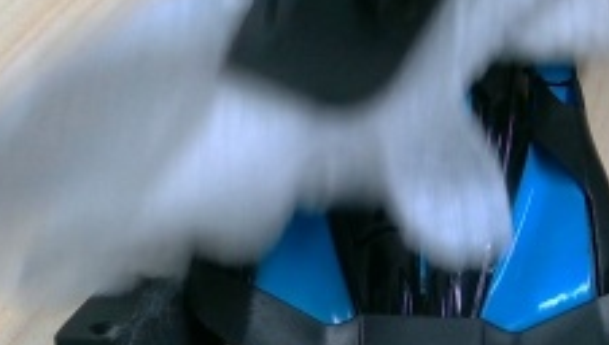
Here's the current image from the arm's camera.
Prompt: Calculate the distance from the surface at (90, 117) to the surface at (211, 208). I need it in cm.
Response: The straight-line distance between the surface at (90, 117) and the surface at (211, 208) is 2.1 cm.

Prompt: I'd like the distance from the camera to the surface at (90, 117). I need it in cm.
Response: The surface at (90, 117) has a depth from the camera of 8.1 cm.

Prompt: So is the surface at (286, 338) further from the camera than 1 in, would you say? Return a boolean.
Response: true

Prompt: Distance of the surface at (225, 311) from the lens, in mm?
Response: The surface at (225, 311) is at a depth of 78 mm.

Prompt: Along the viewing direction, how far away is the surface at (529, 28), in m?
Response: The surface at (529, 28) sits 0.087 m from the camera.

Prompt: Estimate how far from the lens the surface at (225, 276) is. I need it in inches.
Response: Measured from the camera, the surface at (225, 276) is 3.2 in away.

